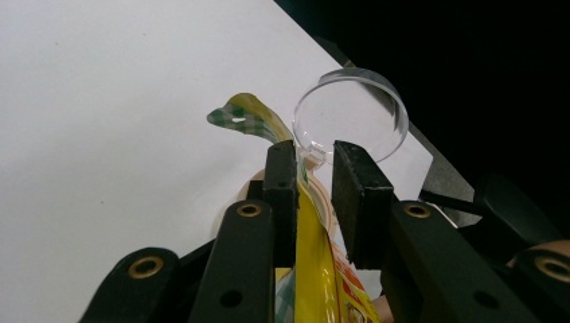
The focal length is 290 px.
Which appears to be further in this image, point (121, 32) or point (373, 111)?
point (121, 32)

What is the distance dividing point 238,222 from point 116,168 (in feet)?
0.784

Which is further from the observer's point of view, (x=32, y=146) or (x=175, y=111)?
(x=175, y=111)

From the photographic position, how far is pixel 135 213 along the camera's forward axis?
0.838 feet

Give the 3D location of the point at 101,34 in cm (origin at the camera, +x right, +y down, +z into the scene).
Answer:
(-19.5, -13.5, 30.7)

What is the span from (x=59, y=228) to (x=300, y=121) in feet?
0.674

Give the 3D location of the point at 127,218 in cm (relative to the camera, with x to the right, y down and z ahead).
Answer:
(-13.7, 4.9, 25.1)

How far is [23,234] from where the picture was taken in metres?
0.217

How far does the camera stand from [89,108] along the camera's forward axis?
0.895 feet

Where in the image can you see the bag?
[312,268]

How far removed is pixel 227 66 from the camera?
1.199 ft

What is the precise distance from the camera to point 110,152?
10.46 inches

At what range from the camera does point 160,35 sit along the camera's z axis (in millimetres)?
340

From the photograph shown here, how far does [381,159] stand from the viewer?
0.718 feet

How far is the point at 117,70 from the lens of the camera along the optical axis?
30.0 centimetres

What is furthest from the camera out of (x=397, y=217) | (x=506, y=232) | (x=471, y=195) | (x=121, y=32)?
(x=471, y=195)

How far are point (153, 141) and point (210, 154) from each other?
5.6cm

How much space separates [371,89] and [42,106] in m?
0.279
